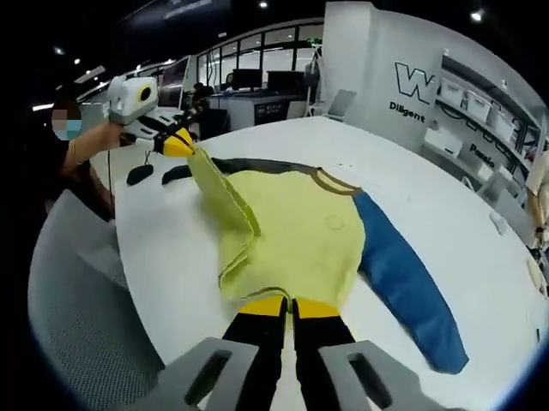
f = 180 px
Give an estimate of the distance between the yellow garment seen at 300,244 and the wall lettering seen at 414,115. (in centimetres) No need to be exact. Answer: About 258 cm, straight-line.
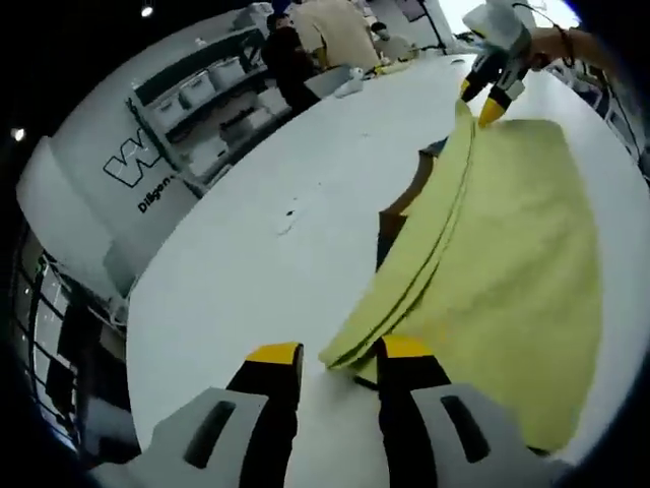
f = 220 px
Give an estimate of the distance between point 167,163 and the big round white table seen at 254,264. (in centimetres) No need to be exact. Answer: About 231 cm, straight-line.
